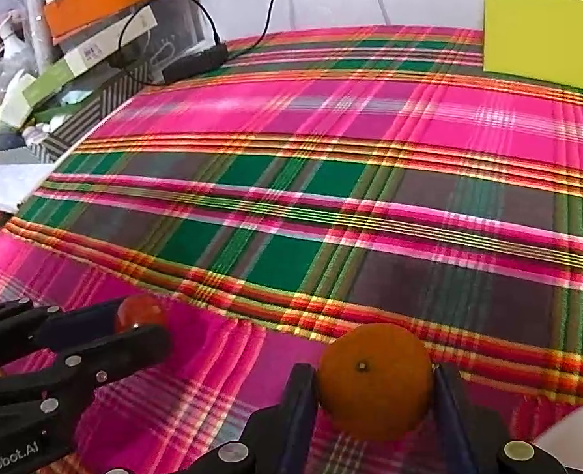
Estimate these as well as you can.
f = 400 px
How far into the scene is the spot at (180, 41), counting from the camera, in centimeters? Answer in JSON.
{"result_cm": 69.4}
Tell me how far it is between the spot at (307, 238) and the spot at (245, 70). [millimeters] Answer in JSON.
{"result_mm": 346}
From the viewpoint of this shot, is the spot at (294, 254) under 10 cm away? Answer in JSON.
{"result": false}
